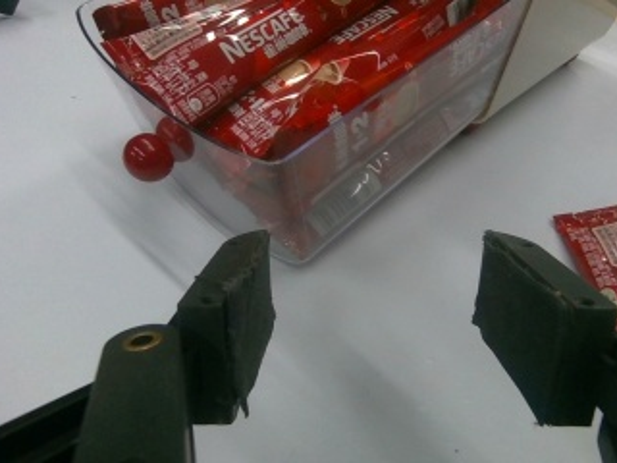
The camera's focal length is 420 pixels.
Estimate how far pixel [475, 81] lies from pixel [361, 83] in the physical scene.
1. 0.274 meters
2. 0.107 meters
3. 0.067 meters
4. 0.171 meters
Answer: 3
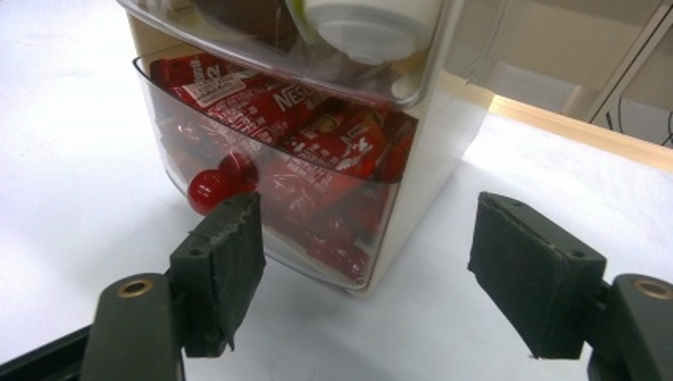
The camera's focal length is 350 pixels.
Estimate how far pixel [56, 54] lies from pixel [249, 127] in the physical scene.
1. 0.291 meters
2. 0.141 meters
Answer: 1
